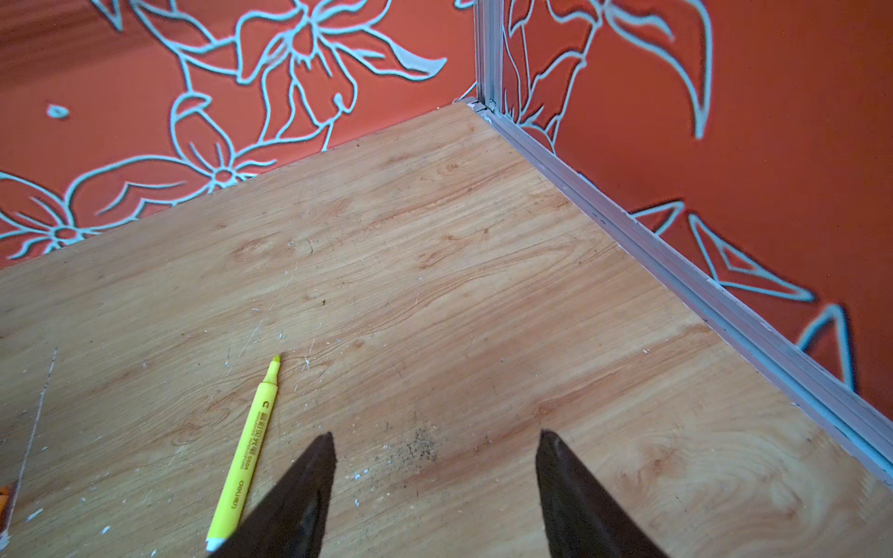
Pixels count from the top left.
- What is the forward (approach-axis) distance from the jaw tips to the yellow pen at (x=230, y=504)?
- 0.059 metres.
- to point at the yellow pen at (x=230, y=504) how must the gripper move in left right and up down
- 0.135 metres left, then 0.136 metres down.
